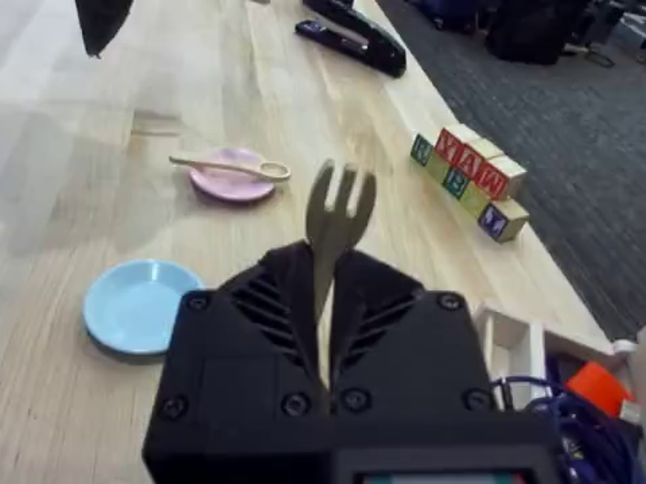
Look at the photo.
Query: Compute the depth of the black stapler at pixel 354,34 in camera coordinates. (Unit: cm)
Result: I'd say 72.8 centimeters.
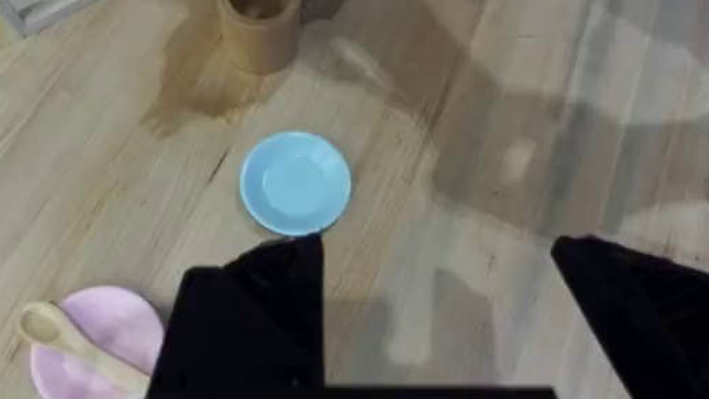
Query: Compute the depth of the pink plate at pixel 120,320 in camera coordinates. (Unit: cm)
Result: I'd say 31.2 centimeters.
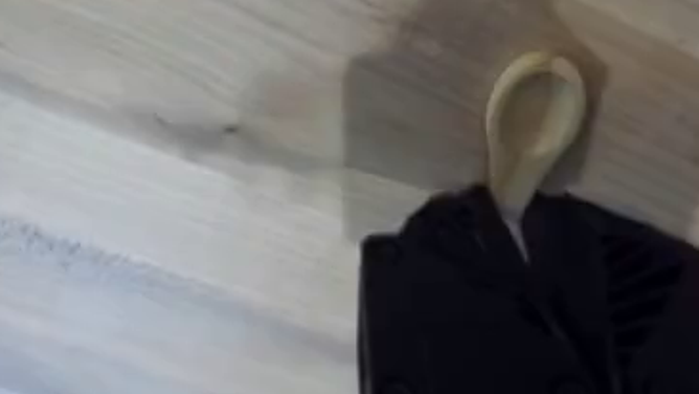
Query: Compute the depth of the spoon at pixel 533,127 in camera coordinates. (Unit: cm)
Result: I'd say 19.3 centimeters.
